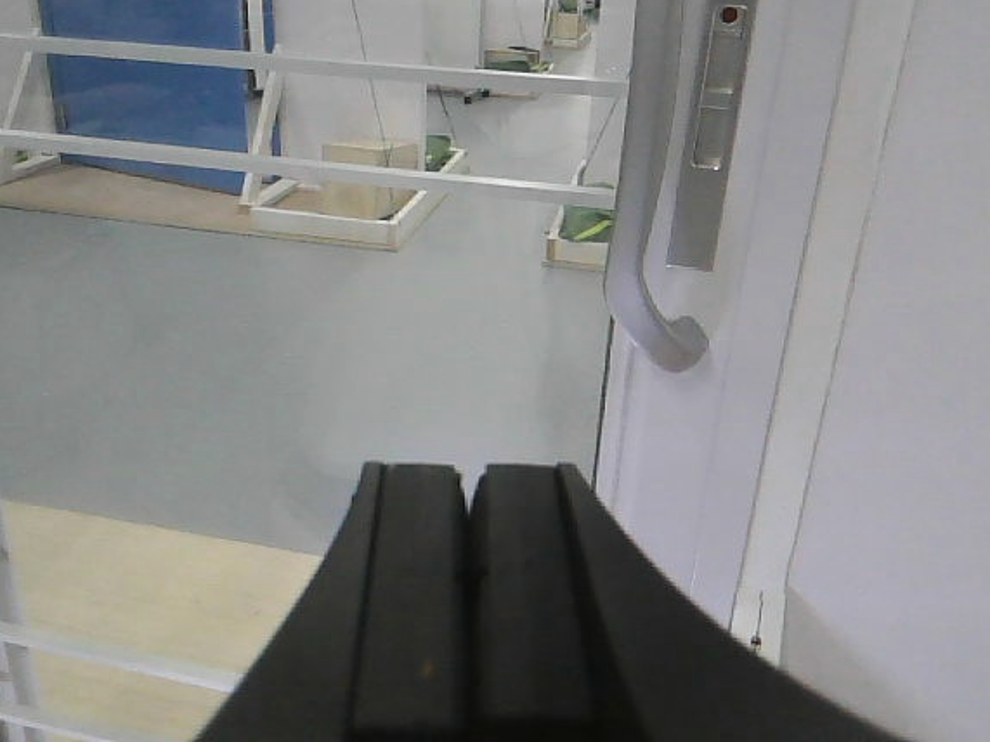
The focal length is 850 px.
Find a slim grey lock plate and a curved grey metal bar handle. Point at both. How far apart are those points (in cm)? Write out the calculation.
Slim grey lock plate: pixel (696, 182), depth ≈ 49.8 cm
Curved grey metal bar handle: pixel (675, 344), depth ≈ 50.1 cm
Gap across the image ≈ 9.5 cm
Depth gap = 50.1 - 49.8 = 0.3 cm
Total distance = √(gap across the image² + depth gap²) = √(9.5² + 0.3²) = 9.5 cm
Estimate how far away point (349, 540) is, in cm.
9.7
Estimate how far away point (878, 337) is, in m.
0.522
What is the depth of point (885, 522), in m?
0.568
